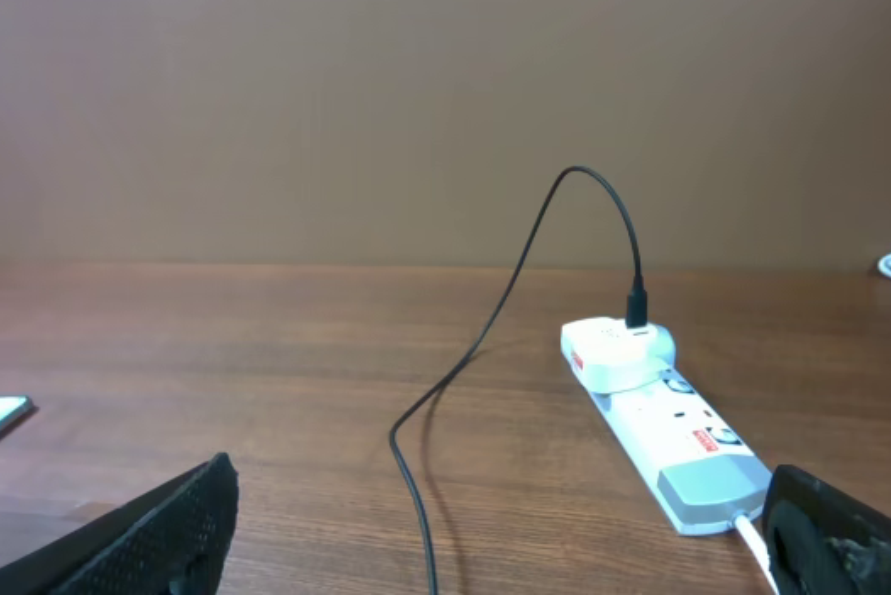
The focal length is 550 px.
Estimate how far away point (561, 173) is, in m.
0.579
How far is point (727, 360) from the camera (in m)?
0.445
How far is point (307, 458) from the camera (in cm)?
36.5
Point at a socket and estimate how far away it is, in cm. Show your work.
Location: (668, 407)
Opposite edges: (603, 317), (734, 519)
Size in pixels = sqrt((734 - 603)**2 + (519 - 317)**2) = 241 px
Real size ~ 15.2 cm
Depth = focal length * real size / size in pixels = 550 * 15.2 / 241 = 34.7 cm
